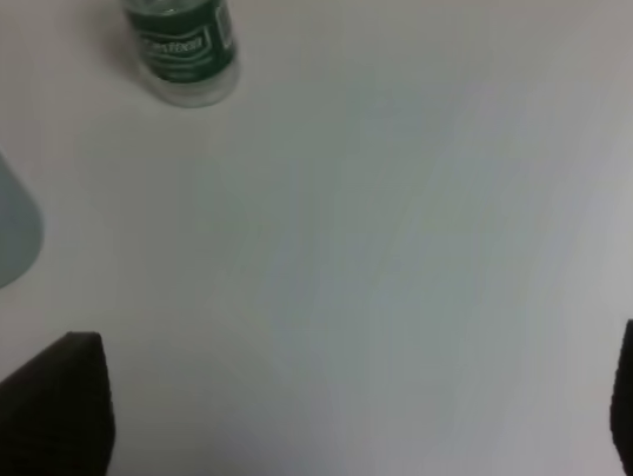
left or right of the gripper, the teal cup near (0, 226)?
Left, I think.
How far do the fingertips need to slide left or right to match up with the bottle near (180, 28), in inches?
Maybe 4 inches left.
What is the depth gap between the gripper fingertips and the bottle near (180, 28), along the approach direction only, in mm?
It's 289 millimetres.
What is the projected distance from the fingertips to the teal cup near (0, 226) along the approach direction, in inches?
Approximately 9 inches.
